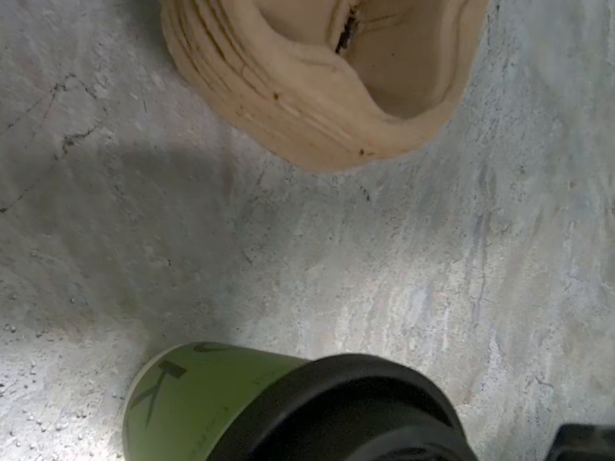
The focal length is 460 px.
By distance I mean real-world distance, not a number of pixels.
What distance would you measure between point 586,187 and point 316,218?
10.85 inches

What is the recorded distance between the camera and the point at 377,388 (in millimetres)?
111

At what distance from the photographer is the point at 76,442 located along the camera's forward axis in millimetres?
166

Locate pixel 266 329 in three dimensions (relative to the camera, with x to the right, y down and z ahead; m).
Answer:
(-0.021, 0.047, 0.221)

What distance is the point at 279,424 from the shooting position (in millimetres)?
94

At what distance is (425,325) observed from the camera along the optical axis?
290 millimetres

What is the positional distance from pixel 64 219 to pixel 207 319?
73 mm

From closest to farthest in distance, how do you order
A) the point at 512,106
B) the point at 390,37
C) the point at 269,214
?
the point at 390,37 < the point at 269,214 < the point at 512,106

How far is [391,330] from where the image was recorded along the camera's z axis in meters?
0.272

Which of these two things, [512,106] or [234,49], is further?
[512,106]

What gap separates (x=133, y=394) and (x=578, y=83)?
0.388m

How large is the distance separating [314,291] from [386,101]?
9.6cm

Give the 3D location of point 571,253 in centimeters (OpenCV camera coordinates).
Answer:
(20.6, 2.1, 39.5)

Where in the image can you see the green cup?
[205,444]

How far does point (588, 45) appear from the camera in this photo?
404mm

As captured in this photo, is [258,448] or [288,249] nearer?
[258,448]

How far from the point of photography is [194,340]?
0.198 m

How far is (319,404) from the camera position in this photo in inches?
3.99
